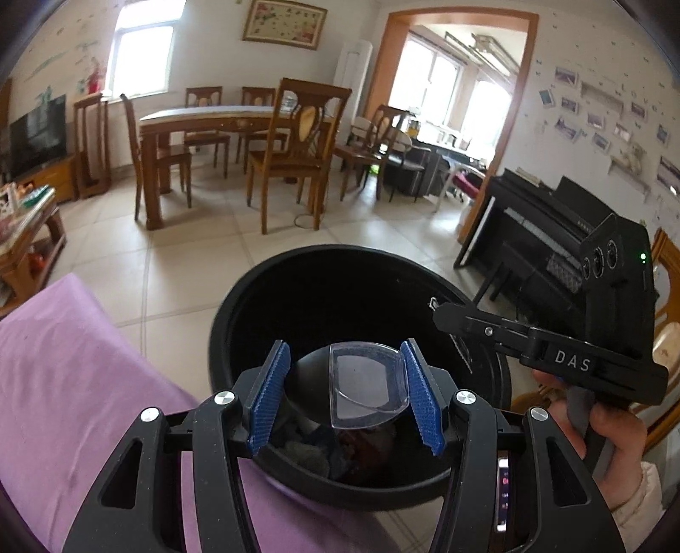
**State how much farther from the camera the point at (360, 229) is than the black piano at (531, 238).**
Roughly 2.1 ft.

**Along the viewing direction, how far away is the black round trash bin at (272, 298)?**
Roughly 0.8 ft.

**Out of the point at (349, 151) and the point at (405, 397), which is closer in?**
The point at (405, 397).

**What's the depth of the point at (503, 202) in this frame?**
Roughly 4.1 ft.

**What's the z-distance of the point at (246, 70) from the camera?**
Roughly 6.8 ft.

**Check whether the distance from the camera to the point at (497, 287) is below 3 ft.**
No.

